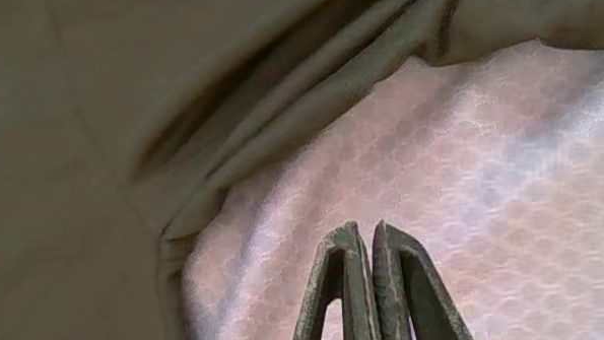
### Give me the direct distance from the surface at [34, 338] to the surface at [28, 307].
1.3 cm

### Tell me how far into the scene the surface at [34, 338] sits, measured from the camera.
25.5 cm

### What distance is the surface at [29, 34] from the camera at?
26.1 cm

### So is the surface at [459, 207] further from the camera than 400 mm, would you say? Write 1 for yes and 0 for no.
0

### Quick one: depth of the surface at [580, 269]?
20.7 cm

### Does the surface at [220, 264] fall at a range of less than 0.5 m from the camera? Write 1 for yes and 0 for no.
1

